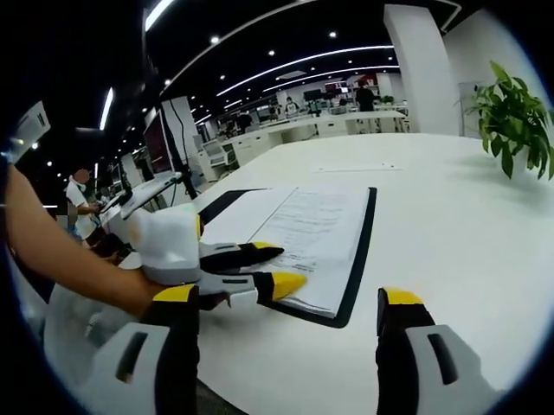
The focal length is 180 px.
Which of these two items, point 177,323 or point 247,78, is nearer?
point 177,323

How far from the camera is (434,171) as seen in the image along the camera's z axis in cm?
37.0

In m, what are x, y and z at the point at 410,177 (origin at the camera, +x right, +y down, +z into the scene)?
(0.320, -0.087, 0.376)

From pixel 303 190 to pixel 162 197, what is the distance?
189.3 cm

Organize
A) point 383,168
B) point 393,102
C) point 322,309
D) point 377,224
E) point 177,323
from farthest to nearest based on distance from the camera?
point 393,102
point 383,168
point 377,224
point 322,309
point 177,323

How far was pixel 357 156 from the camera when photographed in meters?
0.59

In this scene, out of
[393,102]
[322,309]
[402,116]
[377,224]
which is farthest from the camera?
[393,102]

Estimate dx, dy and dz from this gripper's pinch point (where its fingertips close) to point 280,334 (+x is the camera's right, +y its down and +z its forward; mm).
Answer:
(-8, 73, 44)

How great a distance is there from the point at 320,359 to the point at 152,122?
0.81m

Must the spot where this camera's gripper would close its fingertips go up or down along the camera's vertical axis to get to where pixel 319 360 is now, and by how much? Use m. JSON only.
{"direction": "down", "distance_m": 0.083}

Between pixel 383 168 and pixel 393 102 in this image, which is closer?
pixel 383 168

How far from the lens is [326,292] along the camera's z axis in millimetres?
191

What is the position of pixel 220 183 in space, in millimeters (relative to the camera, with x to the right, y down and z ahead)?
(-279, -125, 758)

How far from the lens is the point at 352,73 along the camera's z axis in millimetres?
4734

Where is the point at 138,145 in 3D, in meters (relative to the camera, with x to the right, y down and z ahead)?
(-4.434, -2.023, 3.954)

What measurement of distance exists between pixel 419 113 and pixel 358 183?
2.44m

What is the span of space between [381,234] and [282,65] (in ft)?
18.17

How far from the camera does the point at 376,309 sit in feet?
0.53

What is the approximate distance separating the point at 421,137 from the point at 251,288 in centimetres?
98.7

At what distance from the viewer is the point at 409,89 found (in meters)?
1.73

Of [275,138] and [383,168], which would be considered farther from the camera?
[275,138]

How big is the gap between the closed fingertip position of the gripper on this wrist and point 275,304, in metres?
0.10

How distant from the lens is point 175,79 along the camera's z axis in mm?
2623

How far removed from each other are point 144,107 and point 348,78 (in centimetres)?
650.1

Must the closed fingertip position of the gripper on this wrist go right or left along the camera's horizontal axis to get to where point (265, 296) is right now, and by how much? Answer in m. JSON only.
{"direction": "left", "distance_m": 0.024}

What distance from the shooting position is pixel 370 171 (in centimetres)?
46.3

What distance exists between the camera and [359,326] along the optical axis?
15.2 centimetres
